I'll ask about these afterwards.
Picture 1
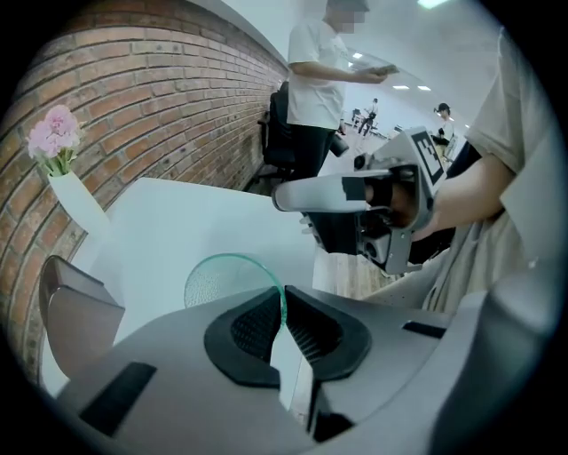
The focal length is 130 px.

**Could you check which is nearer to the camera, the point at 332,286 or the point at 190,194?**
The nearer one is the point at 190,194.

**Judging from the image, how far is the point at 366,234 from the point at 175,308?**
It's about 25.5 centimetres.

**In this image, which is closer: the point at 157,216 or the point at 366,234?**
That would be the point at 366,234.

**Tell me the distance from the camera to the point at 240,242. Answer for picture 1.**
It's about 21.4 centimetres away.

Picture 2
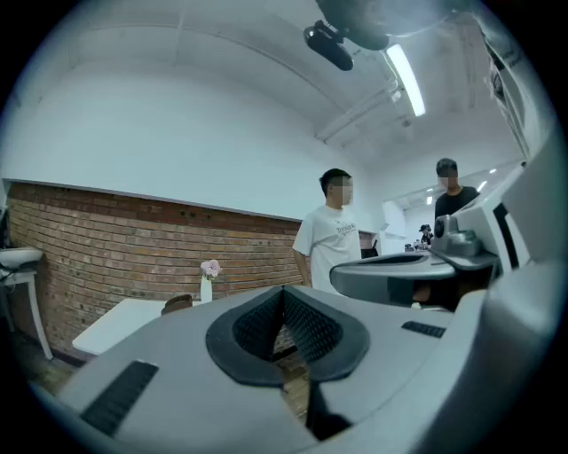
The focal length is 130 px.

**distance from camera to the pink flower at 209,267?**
Approximately 74.5 centimetres.

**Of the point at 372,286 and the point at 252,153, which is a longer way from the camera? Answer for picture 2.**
It would be the point at 252,153.

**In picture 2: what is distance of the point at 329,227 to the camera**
Roughly 79.4 centimetres from the viewpoint.

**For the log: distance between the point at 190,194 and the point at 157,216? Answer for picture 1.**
8.9 centimetres

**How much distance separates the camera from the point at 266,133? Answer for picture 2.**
117.3 centimetres from the camera.

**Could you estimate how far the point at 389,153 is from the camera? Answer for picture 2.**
It's roughly 231.2 centimetres from the lens.

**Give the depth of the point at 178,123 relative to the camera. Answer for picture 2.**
Approximately 70.3 centimetres.

